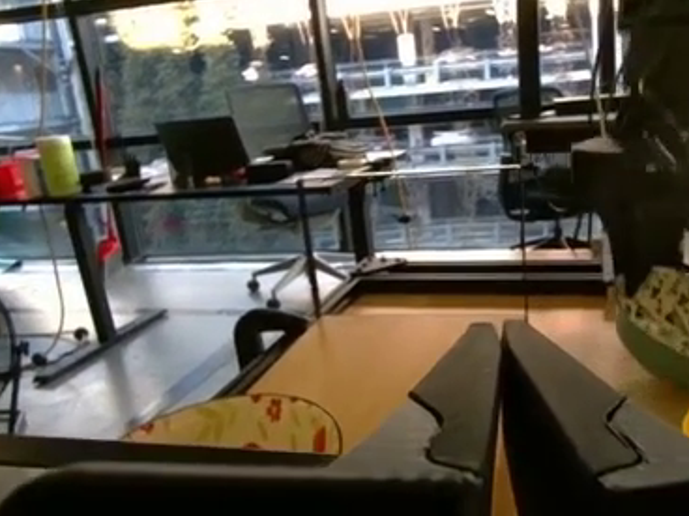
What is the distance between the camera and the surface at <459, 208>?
3.27 m
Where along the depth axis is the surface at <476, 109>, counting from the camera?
3.19 m
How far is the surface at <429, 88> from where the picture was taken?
3.24 m
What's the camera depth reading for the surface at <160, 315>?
3.29 m
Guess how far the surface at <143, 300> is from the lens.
3.53 m
